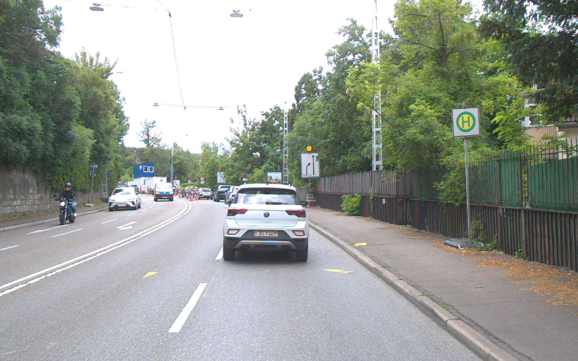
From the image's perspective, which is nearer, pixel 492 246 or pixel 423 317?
pixel 423 317

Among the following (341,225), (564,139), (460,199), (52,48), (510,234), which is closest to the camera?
(564,139)

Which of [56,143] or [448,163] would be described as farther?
[56,143]

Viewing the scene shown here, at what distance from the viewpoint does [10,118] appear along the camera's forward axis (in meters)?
23.3

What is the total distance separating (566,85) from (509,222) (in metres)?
4.82

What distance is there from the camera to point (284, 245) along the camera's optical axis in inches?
432

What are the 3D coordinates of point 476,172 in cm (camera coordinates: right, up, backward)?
(422, 18, -1284)

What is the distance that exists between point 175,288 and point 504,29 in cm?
601

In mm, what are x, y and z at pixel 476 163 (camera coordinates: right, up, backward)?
(4200, 360, -12768)

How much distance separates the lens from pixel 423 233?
53.5 ft

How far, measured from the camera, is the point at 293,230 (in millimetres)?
11055

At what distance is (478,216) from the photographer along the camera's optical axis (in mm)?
12448

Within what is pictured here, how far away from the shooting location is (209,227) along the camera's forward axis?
2173 cm

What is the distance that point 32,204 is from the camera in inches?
1169

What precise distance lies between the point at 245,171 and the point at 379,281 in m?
69.2

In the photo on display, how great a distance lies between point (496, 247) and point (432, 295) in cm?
465

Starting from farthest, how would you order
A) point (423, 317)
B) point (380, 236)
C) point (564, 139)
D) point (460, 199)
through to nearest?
point (380, 236) → point (460, 199) → point (564, 139) → point (423, 317)

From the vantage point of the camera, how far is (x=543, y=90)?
7590mm

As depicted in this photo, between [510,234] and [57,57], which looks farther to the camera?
[57,57]

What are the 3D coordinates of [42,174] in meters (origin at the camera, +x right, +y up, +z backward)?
(-13.01, 0.27, -31.04)

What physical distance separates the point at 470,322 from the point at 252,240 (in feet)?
17.9

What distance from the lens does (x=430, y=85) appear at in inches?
665

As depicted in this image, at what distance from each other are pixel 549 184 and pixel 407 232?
7277mm
